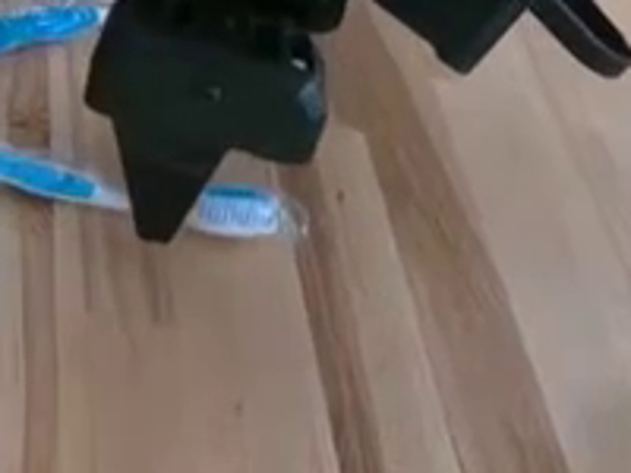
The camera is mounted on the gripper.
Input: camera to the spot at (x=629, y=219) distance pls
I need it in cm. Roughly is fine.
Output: approximately 47 cm
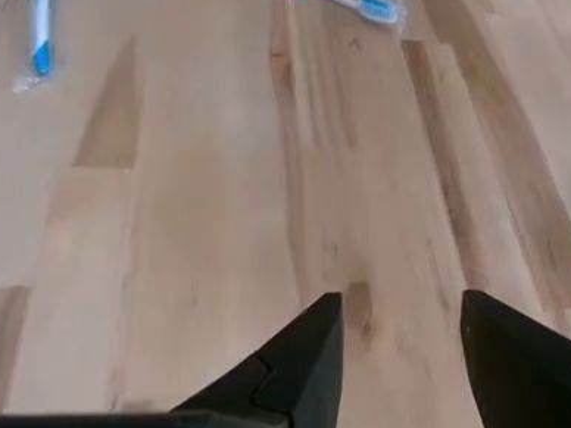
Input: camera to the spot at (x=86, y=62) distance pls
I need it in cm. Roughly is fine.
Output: approximately 32 cm
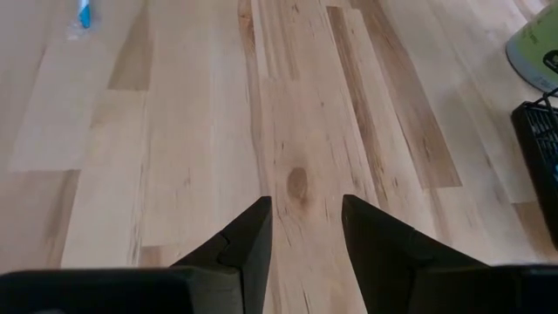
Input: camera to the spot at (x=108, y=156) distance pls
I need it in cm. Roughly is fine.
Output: approximately 20 cm
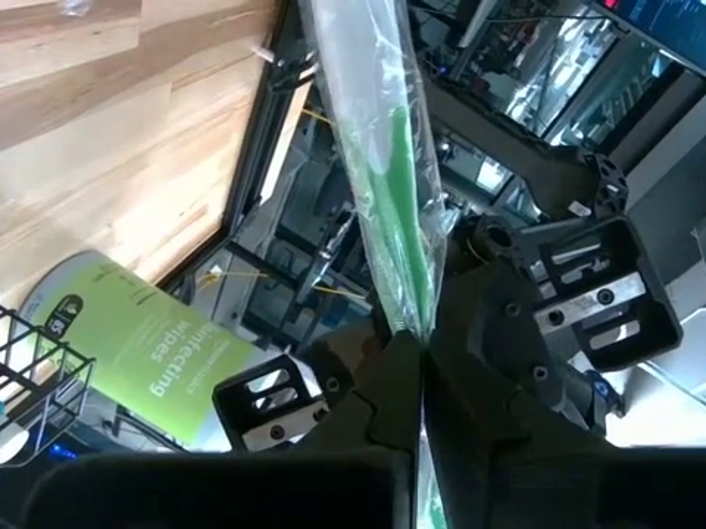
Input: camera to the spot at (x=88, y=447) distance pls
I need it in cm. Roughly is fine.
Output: approximately 271 cm
